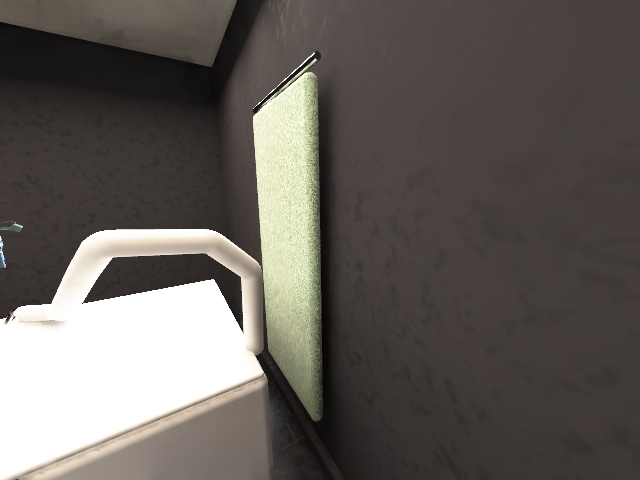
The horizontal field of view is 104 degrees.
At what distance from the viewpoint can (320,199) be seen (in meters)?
1.083

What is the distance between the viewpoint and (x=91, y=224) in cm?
233.0

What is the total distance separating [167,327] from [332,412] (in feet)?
2.870

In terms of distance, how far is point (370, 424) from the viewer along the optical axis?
969 mm

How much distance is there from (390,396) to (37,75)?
10.957 feet

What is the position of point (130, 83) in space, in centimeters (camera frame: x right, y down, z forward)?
(-175.7, -145.1, 230.4)

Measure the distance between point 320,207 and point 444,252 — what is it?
0.591 metres

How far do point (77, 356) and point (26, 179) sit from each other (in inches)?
85.98

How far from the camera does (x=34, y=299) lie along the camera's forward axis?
2.216 m

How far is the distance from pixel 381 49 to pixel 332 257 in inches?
28.28

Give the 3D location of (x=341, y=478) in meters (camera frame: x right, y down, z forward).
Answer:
(0.103, 1.143, 1.191)

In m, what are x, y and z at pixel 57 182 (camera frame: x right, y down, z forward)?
(-2.288, -0.501, 2.167)

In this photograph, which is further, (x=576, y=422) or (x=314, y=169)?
(x=314, y=169)

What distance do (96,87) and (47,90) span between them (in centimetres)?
32.9

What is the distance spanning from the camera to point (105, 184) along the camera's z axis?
2333mm

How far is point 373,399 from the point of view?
3.061 ft

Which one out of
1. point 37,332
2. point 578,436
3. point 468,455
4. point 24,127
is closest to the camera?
point 578,436

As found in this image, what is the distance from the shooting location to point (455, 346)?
621mm

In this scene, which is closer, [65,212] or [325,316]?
[325,316]

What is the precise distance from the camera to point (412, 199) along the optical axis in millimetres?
677

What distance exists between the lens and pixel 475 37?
501 mm

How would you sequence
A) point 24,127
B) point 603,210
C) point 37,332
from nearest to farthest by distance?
point 603,210 < point 37,332 < point 24,127

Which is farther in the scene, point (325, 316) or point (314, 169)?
point (325, 316)
